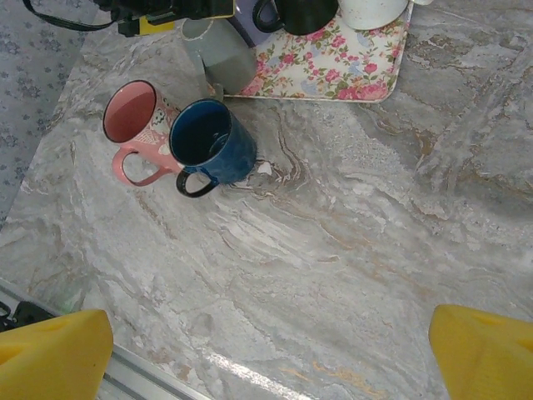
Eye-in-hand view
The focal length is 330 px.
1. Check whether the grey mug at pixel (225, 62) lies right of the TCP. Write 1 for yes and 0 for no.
0
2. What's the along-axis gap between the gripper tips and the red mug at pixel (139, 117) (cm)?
I'd say 39.1cm.
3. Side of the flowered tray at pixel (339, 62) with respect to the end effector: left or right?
I'm going with right.
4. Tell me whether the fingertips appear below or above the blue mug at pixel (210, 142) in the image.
The fingertips appear below the blue mug at pixel (210, 142) in the image.
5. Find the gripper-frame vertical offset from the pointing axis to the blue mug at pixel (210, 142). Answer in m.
You'd move 0.052m down.
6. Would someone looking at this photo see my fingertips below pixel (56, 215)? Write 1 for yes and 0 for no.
1.
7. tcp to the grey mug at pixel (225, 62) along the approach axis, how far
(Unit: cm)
41.1cm ahead.
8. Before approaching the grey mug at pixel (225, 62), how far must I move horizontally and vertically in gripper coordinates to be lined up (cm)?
It's 5.7cm left and 5.3cm up in the gripper's frame.
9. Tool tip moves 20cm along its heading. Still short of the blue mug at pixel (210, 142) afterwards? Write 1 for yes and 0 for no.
1
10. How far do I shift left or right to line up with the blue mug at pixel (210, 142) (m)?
Something like 0.082m left.
